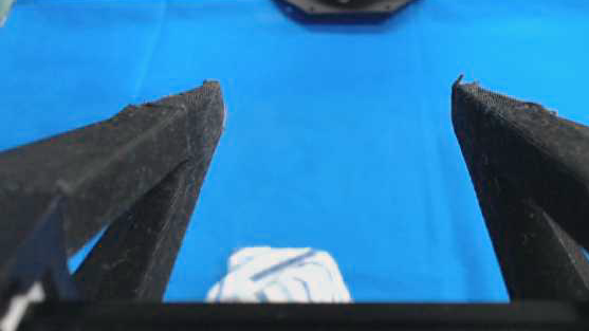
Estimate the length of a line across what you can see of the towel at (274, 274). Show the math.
True size ≈ 7.5 cm
Endpoints: (223, 274), (343, 274)
Apparent size = 343 - 223 = 120 px
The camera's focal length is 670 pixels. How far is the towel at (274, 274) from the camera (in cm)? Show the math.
Distance = focal length * true size / apparent size = 670 * 7.5 / 120 = 41.9 cm
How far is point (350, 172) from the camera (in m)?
0.53
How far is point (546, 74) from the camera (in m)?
0.62
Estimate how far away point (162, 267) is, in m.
0.13
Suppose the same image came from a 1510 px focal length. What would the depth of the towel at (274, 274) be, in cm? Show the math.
Distance = focal length * true size / apparent size = 1510 * 7.5 / 120 = 94.4 cm
